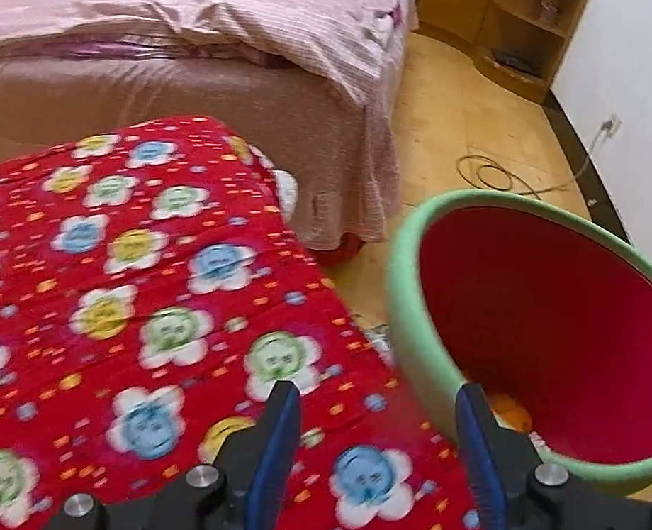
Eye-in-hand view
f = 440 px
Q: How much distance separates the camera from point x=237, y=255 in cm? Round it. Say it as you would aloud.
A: Twenty-six centimetres.
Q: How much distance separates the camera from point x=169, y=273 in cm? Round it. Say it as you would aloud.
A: Twenty-four centimetres.
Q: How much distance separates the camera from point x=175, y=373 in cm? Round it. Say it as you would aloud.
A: Twenty centimetres.
